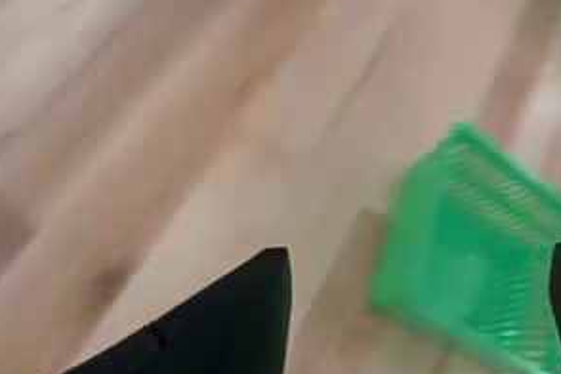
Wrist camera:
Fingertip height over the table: 8.2 inches.
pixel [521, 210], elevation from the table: 1.4 inches.
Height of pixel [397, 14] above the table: 0.0 inches.
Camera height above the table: 11.4 inches.
